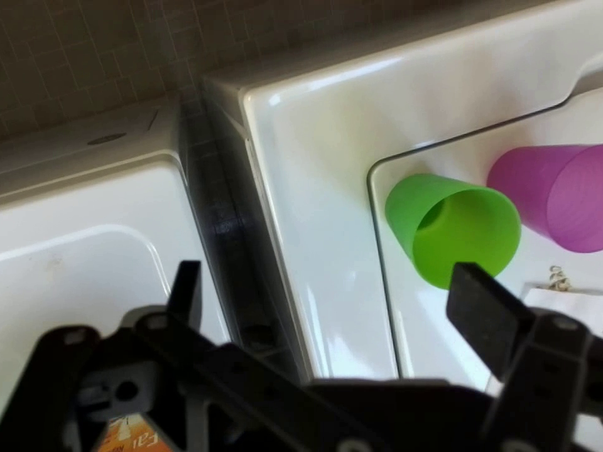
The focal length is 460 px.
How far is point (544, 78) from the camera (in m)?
0.37
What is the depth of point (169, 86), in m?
1.22
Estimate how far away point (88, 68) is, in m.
1.18
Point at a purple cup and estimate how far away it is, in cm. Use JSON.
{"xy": [558, 211], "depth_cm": 37.4}
